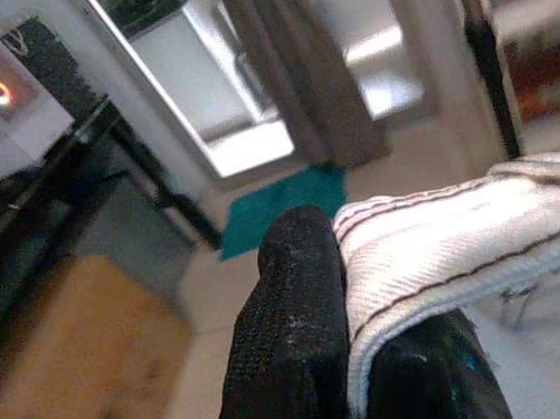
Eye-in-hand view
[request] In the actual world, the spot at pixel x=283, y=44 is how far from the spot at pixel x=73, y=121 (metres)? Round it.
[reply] Approximately 0.58 m
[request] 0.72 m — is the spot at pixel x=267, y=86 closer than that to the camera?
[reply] No
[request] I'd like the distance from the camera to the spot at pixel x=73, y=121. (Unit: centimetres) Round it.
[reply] Approximately 118 cm
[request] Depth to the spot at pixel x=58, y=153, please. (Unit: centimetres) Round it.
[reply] Approximately 110 cm
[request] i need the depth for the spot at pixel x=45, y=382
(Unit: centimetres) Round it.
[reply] Approximately 95 cm
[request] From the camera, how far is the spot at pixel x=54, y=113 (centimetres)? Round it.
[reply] Approximately 112 cm
